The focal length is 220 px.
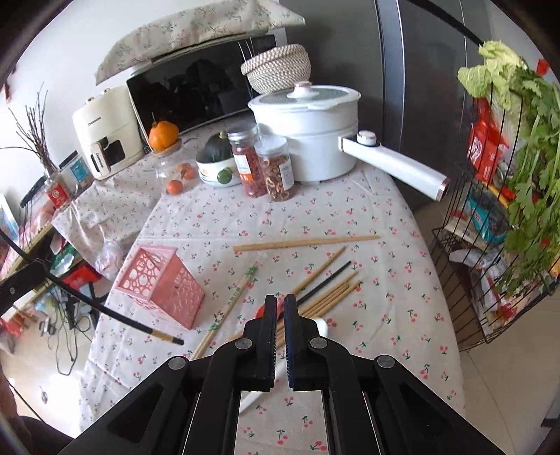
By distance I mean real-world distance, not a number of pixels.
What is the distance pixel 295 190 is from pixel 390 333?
1.063 feet

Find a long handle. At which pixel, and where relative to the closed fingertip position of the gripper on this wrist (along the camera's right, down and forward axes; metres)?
[402, 168], offset (0.185, -0.157, 0.150)

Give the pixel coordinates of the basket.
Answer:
(159, 286)

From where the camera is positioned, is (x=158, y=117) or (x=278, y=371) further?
(x=158, y=117)

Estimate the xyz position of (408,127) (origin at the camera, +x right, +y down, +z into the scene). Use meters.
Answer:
(0.335, -0.316, 0.436)

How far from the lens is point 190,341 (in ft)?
0.850

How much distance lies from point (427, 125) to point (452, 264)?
0.411m

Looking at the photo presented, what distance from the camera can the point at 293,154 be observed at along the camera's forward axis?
0.376 meters

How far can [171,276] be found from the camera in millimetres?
234

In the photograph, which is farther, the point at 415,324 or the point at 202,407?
the point at 415,324

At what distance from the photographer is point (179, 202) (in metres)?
0.483

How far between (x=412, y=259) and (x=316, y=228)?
0.166 m

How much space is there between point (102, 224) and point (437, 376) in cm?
95.7

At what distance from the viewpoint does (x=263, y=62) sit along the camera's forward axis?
340 mm

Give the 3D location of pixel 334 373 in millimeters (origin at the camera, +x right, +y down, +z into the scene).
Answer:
(18, 43, 62)

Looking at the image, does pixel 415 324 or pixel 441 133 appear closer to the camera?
pixel 415 324

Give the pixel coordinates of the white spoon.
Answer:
[320,323]

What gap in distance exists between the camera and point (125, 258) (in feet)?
2.076

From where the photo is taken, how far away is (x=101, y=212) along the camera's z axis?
55.0 cm

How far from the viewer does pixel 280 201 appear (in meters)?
0.421
